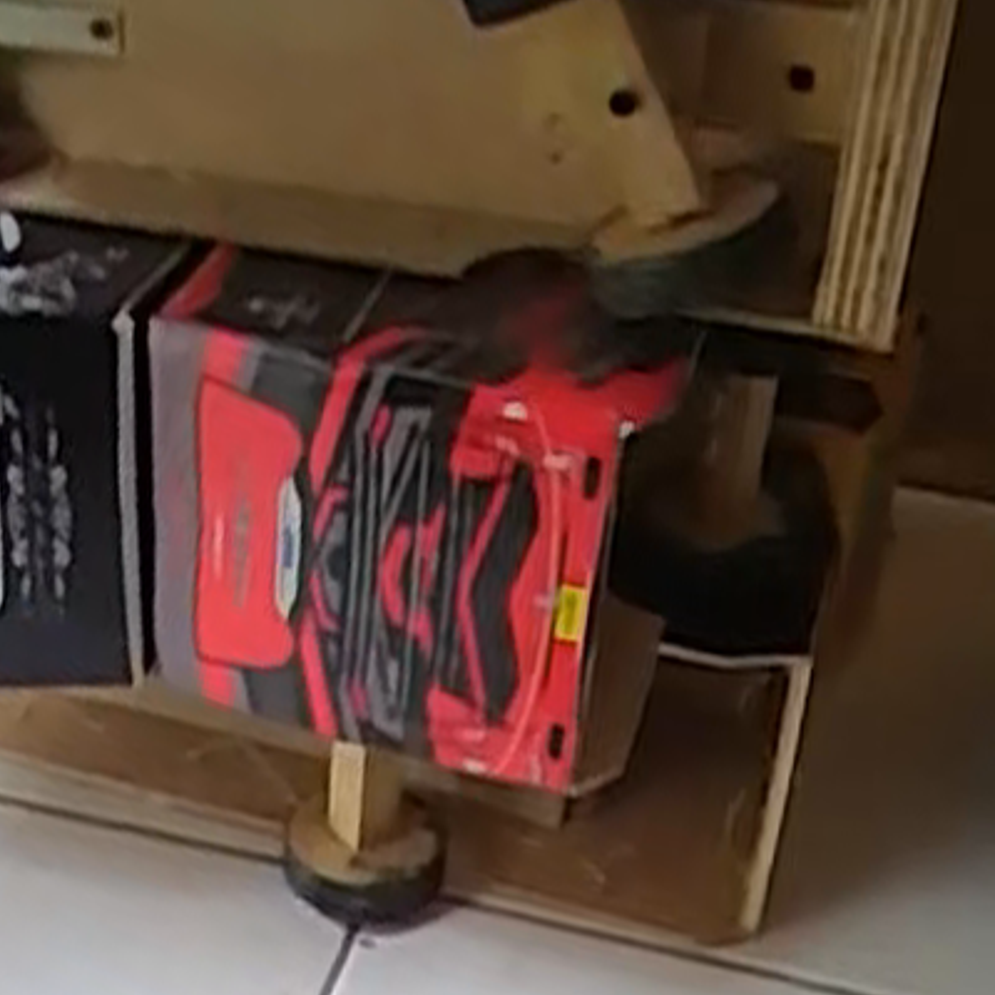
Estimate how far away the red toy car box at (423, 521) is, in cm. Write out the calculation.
Endpoints: (148, 371), (694, 371)
Real size ≈ 16.8 cm
Size in the image = 694 - 148 = 546 px
Focal length ≈ 1970 px
Depth = focal length * real size / size in the image = 1970 * 16.8 / 546 = 60.6 cm
